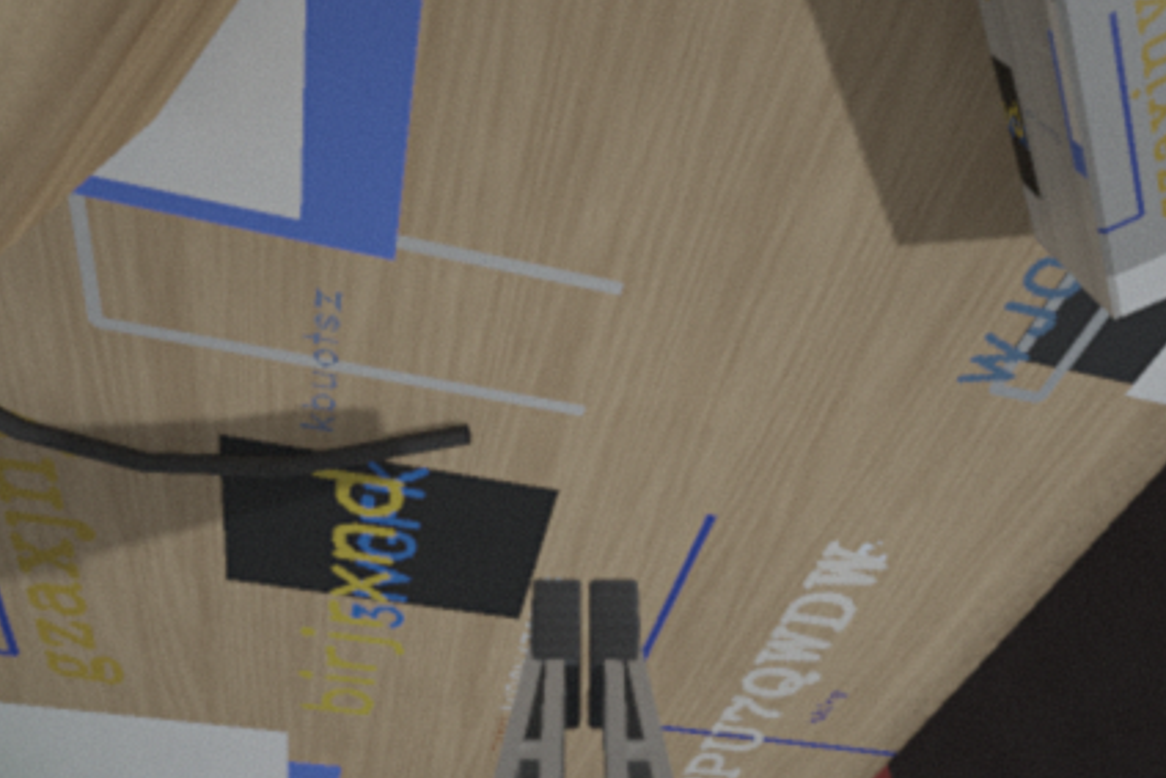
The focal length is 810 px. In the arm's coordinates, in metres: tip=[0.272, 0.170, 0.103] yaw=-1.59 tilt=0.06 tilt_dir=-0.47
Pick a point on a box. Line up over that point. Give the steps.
Box: pixel (1148, 89)
Spot straight below the gripper: (580, 421)
Error right in the picture ≈ 0.070 m
Error up in the picture ≈ 0.075 m
Picture right, in the arm's axes = (cos(yaw), sin(yaw)) = (cos(-1.59), sin(-1.59)) = (-0.019, -1.000)
Picture up, in the arm's axes = (-sin(yaw), cos(yaw)) = (1.000, -0.019)
Move = error right × picture right + error up × picture up = 0.070 × (-0.019, -1.000) + 0.075 × (1.000, -0.019) = (0.074, -0.071) m
Goal = tip + move = (0.272, 0.170) + (0.074, -0.071) = (0.346, 0.099) m
Distance to move = √(0.074² + (-0.071)²) = 0.103 m
Lined up to begin with (within 0.02 m)? 0.103 ≥ 0.02, so no
